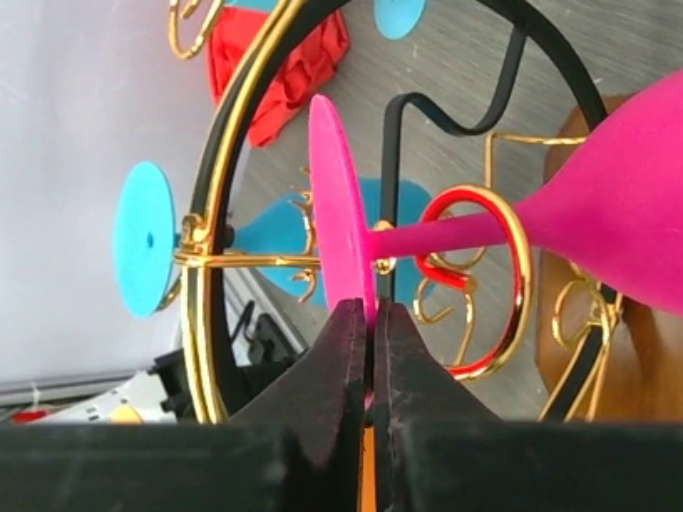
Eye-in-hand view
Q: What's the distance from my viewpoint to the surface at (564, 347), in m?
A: 0.426
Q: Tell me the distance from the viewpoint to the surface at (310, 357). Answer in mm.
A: 106
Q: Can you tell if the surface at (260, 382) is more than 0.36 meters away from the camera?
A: yep
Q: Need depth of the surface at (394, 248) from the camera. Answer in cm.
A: 15.8
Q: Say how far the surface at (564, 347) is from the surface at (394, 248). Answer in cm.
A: 30.7
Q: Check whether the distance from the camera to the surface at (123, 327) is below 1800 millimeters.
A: yep
